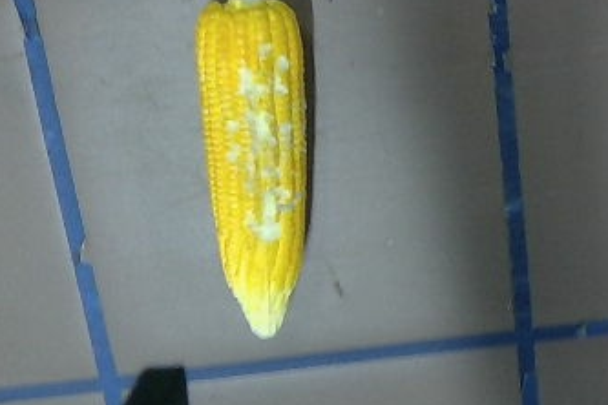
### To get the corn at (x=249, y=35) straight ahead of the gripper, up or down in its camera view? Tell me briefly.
Up, in the image.

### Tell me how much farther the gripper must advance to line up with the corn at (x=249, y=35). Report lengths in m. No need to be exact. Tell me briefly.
Approximately 0.24 metres.

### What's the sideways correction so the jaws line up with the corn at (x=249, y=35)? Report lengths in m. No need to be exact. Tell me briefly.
Around 0.07 metres left.

